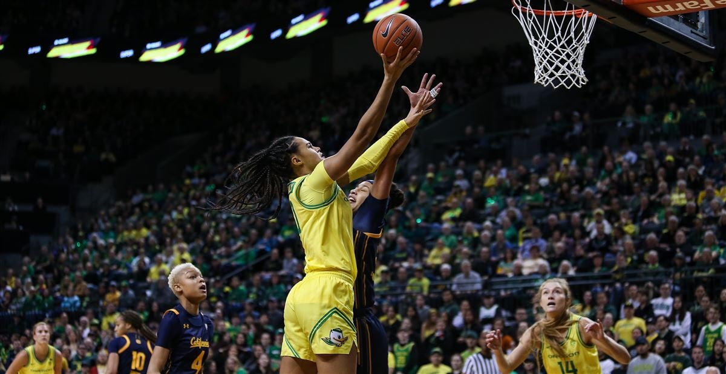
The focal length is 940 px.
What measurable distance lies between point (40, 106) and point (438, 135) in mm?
13254

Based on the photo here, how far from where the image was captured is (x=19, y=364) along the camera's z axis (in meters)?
9.77

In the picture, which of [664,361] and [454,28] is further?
[454,28]

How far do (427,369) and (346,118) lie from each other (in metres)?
12.7

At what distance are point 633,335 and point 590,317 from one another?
90cm

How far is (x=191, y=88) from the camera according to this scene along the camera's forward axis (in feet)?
100.0

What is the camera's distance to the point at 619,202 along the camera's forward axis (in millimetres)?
14484

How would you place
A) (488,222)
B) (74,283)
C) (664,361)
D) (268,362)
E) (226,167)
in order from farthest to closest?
(226,167), (74,283), (488,222), (268,362), (664,361)

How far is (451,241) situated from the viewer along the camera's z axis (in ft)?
50.4

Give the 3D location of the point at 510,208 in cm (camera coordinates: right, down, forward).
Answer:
(244, 35, 1554)

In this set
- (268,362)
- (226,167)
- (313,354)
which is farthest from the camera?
(226,167)

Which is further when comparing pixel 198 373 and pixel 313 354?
pixel 198 373

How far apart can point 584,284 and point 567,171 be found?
3944mm

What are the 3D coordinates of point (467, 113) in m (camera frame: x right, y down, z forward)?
(2.41, -1.70, 21.75)

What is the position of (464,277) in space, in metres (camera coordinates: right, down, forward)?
(1.49, 1.32, 13.75)

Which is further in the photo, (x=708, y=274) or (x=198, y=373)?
(x=708, y=274)

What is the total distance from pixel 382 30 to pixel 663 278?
25.6 feet

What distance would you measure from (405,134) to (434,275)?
953cm

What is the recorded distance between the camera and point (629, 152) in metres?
15.8

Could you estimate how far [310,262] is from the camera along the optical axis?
4910 mm

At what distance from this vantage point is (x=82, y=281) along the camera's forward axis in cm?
1870

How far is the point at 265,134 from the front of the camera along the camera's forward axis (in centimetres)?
2527

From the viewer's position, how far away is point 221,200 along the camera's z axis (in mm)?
5281
